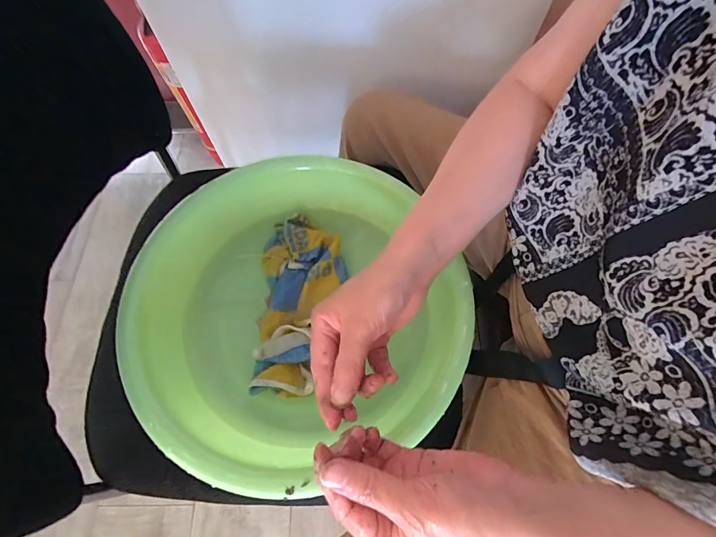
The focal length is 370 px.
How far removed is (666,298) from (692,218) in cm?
4.6

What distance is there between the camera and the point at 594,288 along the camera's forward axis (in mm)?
276

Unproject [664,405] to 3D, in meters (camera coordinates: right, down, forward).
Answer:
(0.178, 0.080, 0.216)

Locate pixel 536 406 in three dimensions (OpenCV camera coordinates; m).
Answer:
(0.184, 0.142, 0.382)

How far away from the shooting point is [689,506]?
0.210m

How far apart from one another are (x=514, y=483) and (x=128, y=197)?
3.870 ft

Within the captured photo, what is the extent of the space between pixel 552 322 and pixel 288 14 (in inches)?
22.90

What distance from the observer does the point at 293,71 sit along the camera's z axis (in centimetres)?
72.6

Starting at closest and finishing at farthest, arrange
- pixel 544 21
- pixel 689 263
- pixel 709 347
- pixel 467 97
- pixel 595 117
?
pixel 709 347
pixel 689 263
pixel 595 117
pixel 544 21
pixel 467 97

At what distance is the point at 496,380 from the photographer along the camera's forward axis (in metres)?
0.439

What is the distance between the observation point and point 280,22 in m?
0.587

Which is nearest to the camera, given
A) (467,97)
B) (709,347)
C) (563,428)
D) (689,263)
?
(709,347)

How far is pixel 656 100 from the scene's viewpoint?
21.8 cm

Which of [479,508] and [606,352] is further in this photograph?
[606,352]

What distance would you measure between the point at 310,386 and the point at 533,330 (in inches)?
9.31

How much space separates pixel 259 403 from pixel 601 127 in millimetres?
403

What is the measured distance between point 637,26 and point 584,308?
7.34 inches

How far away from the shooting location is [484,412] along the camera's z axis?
41.8 centimetres

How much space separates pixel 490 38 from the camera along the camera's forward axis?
0.536m

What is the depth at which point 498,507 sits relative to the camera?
0.205m

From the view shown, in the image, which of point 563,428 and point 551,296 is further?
point 563,428

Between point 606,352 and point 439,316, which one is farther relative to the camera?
point 439,316

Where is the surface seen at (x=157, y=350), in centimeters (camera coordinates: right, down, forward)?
(-20.2, 8.2, 37.3)
